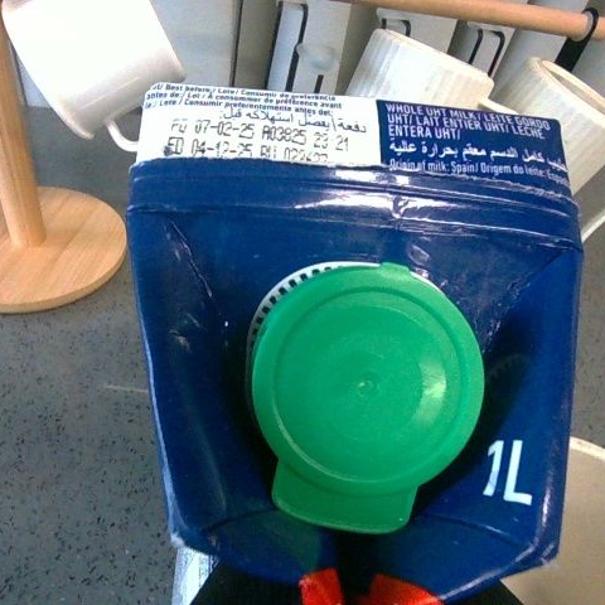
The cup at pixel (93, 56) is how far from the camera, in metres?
0.240 metres.
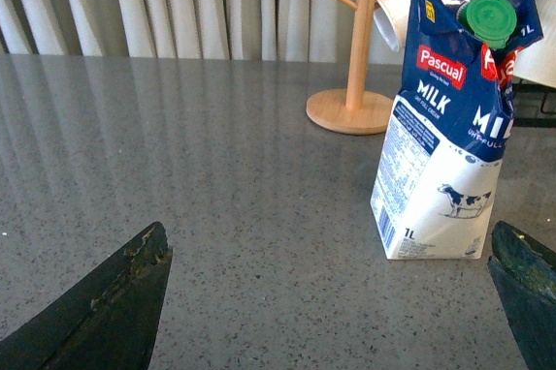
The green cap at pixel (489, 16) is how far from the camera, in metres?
0.219 metres.
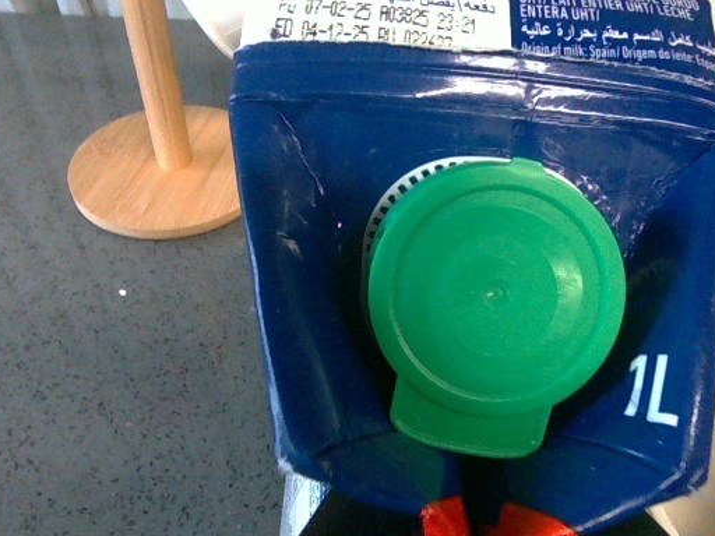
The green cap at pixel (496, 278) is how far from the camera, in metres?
0.066 metres.
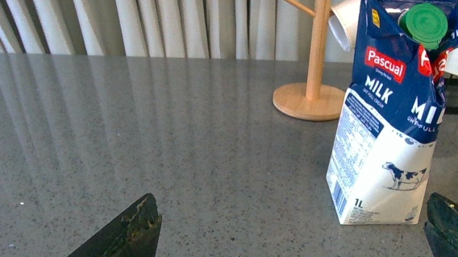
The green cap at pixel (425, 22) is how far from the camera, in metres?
0.219 metres.
